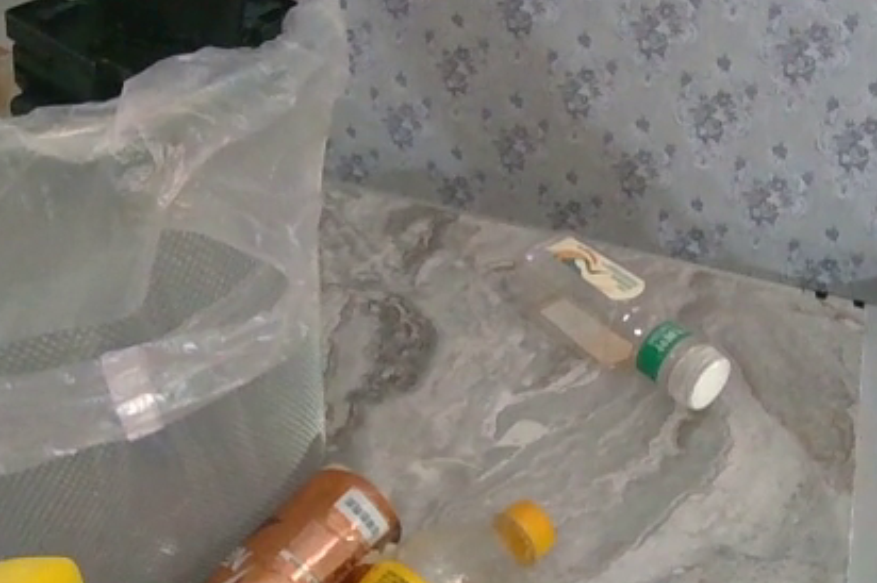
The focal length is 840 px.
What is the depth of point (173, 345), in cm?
31.1
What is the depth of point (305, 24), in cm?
32.6
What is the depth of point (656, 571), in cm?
45.4
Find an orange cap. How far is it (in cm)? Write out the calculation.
Position in the image: (526, 526)
Edge pixels: (511, 507), (543, 555)
Size in pixels = sqrt((543 - 511)**2 + (555 - 507)**2) = 58 px
Actual size ~ 2.8 cm
Distance from the camera = focal length * actual size / size in pixels = 840 * 2.8 / 58 = 40.6 cm
